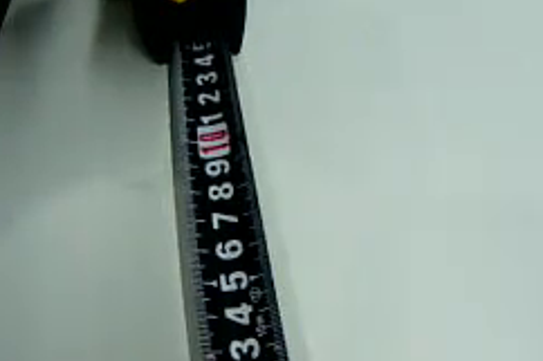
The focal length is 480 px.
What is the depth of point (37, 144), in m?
0.177
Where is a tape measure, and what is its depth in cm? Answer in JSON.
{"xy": [234, 317], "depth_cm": 13.0}
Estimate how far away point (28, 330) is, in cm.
14.4
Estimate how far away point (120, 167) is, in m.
0.170
